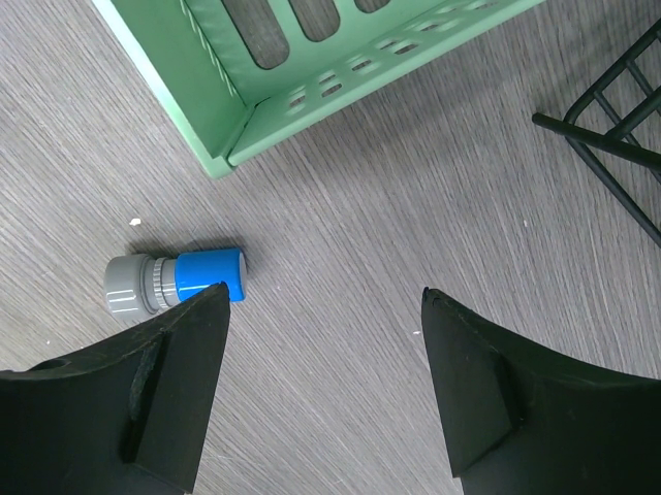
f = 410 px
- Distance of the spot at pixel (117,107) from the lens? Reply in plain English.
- Roughly 0.177 m.
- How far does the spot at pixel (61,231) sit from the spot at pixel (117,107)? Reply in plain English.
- Somewhere around 0.074 m.
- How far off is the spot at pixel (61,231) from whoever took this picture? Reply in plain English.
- Maybe 0.204 m.
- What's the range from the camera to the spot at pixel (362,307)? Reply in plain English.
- Estimated at 0.240 m.
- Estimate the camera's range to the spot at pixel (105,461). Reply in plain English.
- That's 0.070 m.
